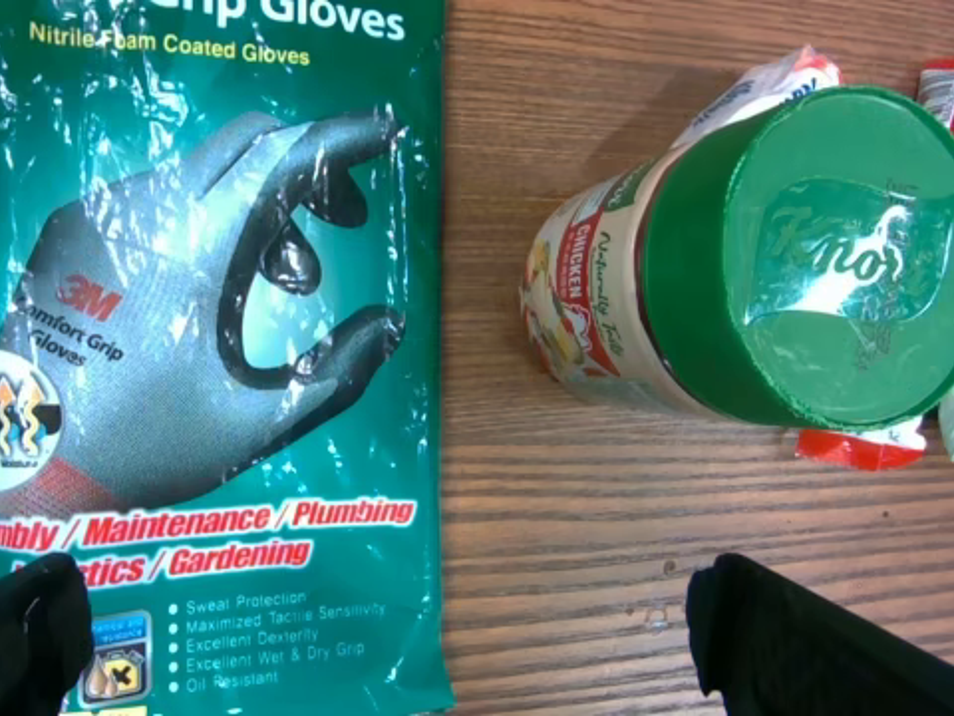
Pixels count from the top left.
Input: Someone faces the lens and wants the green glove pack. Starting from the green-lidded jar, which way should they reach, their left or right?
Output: right
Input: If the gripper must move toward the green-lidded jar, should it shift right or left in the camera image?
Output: right
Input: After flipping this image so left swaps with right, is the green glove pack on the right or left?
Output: right
